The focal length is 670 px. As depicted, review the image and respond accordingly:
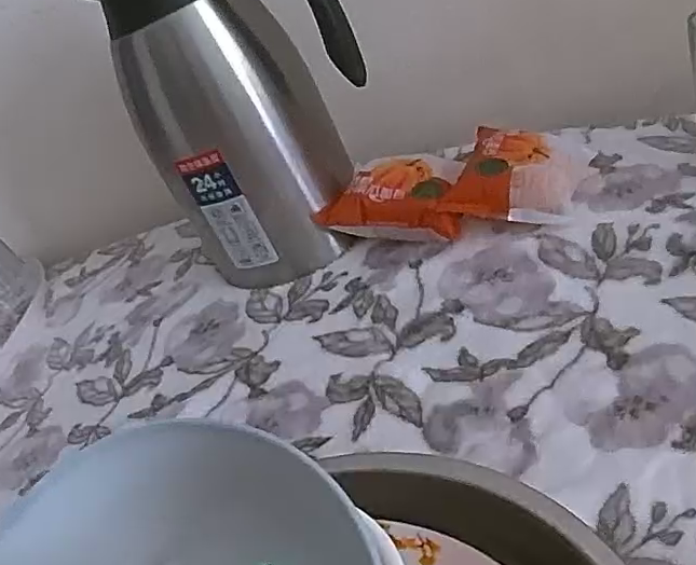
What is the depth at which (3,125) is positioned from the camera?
630 millimetres

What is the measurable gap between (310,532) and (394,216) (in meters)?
0.332

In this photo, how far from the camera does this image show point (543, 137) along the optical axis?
0.441m

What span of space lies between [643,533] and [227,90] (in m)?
0.349

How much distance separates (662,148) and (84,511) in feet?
1.516

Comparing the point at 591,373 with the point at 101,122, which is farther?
the point at 101,122

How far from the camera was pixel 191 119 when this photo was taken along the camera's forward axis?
1.384ft

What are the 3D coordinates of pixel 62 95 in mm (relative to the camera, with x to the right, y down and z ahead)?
(-278, -202, 604)

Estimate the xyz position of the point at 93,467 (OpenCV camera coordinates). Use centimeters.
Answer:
(-6.5, 4.4, 15.4)

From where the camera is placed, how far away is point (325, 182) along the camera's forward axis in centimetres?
46.6

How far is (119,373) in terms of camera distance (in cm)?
48.3

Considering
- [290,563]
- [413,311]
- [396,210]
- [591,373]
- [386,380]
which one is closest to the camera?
[290,563]

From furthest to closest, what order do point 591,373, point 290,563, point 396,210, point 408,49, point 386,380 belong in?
1. point 408,49
2. point 396,210
3. point 386,380
4. point 591,373
5. point 290,563

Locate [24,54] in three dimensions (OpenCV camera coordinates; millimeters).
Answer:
(-312, -246, 578)

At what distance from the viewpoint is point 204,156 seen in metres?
0.429

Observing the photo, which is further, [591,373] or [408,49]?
[408,49]

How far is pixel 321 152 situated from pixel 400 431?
21.6cm

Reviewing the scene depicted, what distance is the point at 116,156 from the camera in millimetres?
642

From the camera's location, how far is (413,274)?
435 millimetres

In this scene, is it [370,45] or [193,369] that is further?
[370,45]

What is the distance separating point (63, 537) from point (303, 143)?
34.0cm

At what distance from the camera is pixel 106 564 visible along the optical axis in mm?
154

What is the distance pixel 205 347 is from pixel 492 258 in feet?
0.679
